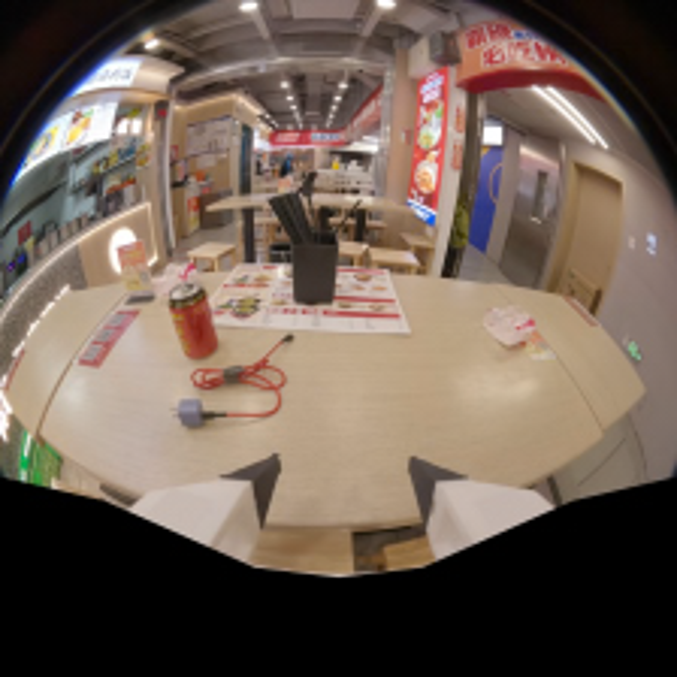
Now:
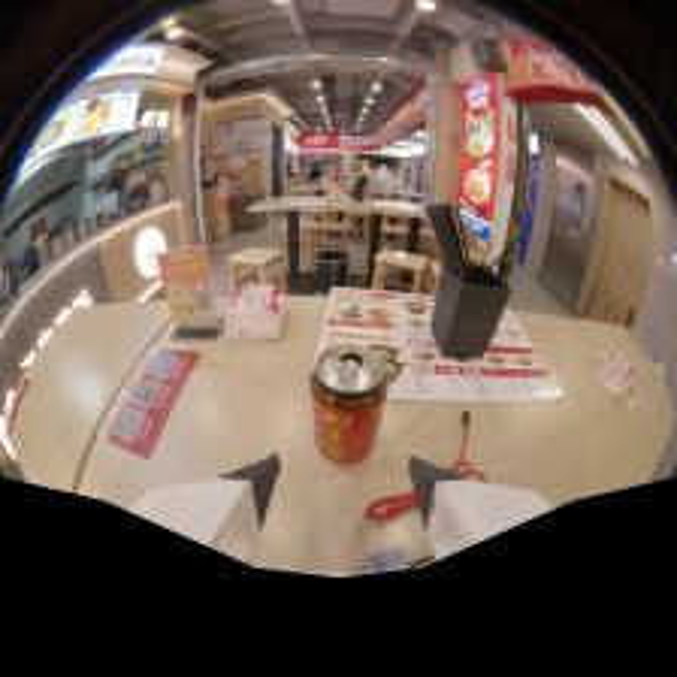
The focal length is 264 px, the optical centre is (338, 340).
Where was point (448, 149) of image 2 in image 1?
[403, 142]
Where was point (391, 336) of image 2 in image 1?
[261, 292]
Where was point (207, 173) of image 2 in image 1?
[176, 174]
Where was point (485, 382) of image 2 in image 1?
[322, 319]
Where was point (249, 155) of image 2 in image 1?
[218, 155]
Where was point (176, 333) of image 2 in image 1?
[128, 301]
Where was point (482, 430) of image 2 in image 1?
[300, 347]
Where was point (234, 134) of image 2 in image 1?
[204, 135]
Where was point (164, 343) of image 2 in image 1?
[120, 307]
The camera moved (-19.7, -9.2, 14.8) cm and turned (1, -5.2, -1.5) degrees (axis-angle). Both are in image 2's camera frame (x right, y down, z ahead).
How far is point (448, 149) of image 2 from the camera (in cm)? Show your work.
In image 1: (403, 142)
Lens distortion: too large to triangulate
Depth ~ 200.1 cm
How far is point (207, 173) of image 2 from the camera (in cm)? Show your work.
In image 1: (176, 174)
Lens distortion: too large to triangulate
Depth ~ 296.9 cm
